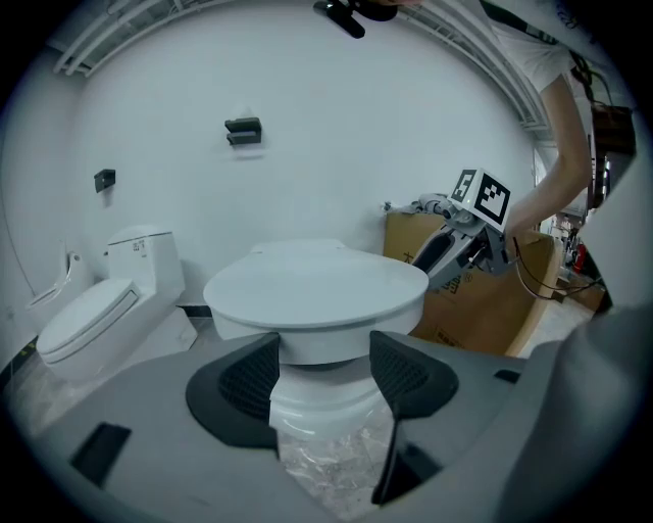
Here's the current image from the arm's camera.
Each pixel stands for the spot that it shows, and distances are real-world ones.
Prompt: how far is it the spot at pixel (404, 129) to the spot at pixel (335, 193)
Response: Looks like 25.8 in.

Prompt: In this picture, how far from the camera is the spot at pixel (404, 129)?
Response: I'd estimate 29.3 in.

Prompt: Tell me the distance from the camera to the spot at pixel (205, 173).
Response: It's about 25.1 in away.

Prompt: What is the distance between the camera and the spot at pixel (433, 170)?
Response: 34.0 in from the camera.

Prompt: distance from camera to the spot at pixel (217, 212)?
Response: Close to 28.3 in.

Prompt: how far the spot at pixel (245, 250) from the spot at pixel (218, 191)
Response: About 14.0 in.

